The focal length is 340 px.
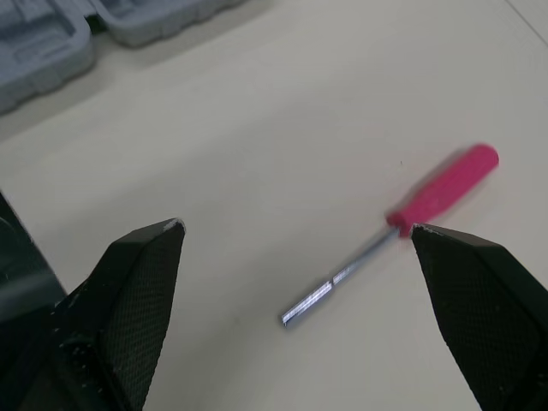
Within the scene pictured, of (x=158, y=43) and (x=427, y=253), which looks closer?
(x=427, y=253)

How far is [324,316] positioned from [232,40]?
0.581 feet

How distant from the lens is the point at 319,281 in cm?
18.5

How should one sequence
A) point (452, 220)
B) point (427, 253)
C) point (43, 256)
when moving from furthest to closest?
point (452, 220) → point (43, 256) → point (427, 253)

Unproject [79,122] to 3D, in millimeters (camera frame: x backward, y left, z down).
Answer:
(-179, 105, -46)

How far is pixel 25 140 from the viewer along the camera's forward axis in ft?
0.56

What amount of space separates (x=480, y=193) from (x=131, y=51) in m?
0.24

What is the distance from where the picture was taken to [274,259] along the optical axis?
0.600 feet

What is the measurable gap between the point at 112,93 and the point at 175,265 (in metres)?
0.14

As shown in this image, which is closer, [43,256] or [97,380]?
[97,380]

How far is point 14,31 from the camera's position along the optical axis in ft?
0.58

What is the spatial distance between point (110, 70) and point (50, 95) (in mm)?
35

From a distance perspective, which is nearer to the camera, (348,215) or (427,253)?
(427,253)

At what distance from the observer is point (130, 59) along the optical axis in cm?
19.4

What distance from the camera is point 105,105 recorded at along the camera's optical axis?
0.604 feet

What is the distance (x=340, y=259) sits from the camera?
0.624ft

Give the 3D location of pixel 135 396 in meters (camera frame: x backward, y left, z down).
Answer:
(-0.066, 0.027, 0.037)

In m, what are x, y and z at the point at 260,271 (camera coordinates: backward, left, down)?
(-0.179, 0.007, 0.035)

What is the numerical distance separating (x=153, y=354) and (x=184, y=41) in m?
0.19

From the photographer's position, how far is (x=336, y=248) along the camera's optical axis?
19.2 cm

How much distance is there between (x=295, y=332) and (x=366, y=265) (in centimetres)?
5.5

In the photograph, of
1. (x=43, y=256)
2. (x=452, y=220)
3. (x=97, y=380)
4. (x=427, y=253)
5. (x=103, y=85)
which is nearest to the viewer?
(x=97, y=380)

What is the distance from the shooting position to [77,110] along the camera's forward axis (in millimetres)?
180
